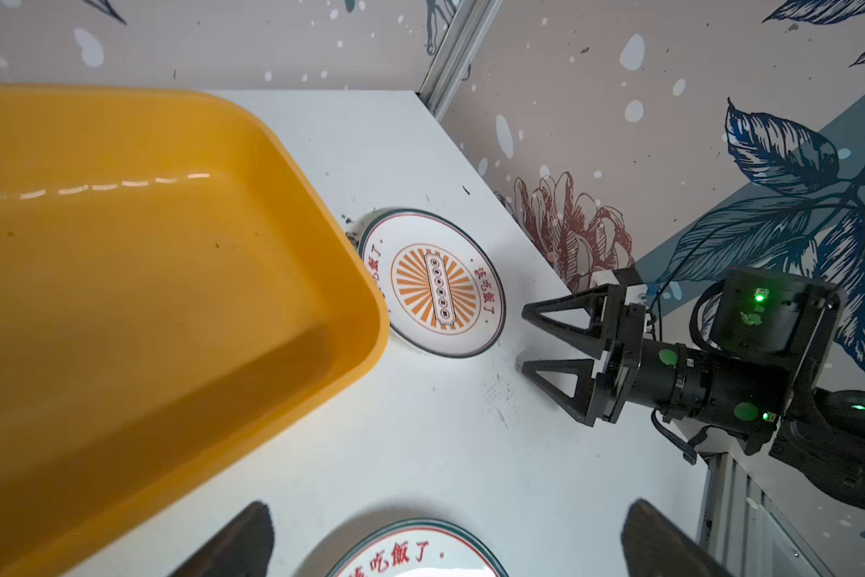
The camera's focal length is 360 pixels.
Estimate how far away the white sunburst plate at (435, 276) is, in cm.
40.5
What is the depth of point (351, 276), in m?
0.283
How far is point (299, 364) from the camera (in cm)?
29.1
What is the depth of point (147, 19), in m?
0.325
